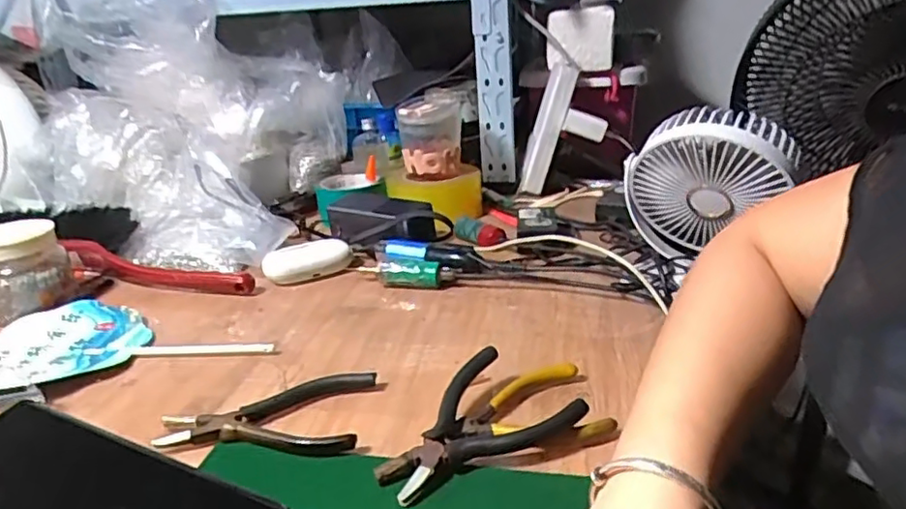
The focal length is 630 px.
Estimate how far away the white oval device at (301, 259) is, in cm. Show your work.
Edge pixels: (262, 272), (352, 250)
Real size ≈ 10.0 cm
Size in the image = sqrt((352 - 262)^2 + (272 - 250)^2) = 93 px
Depth = focal length * real size / size in the image = 630 * 10.0 / 93 = 67.7 cm
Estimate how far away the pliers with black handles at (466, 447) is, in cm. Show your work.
Edge pixels: (396, 498), (589, 406)
Real size ≈ 14.1 cm
Size in the image = sqrt((589 - 396)^2 + (498 - 406)^2) = 214 px
Depth = focal length * real size / size in the image = 630 * 14.1 / 214 = 41.5 cm
